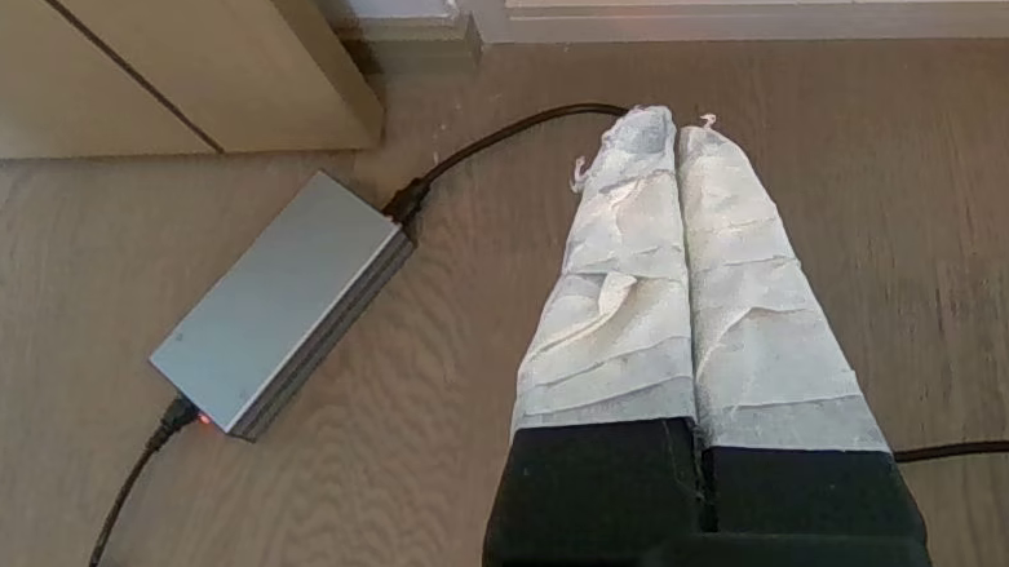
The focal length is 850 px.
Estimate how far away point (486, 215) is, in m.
0.776
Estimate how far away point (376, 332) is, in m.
0.731
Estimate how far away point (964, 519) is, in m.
0.641
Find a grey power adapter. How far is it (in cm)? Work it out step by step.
Location: (268, 322)
Edge pixels: (196, 406), (367, 204)
Span in the image = √((367 - 196)² + (406 - 204)²) = 265 px
Actual span ≈ 20.6 cm
Distance from the camera = focal length · actual span / span in the image = 850 · 20.6 / 265 = 66.1 cm
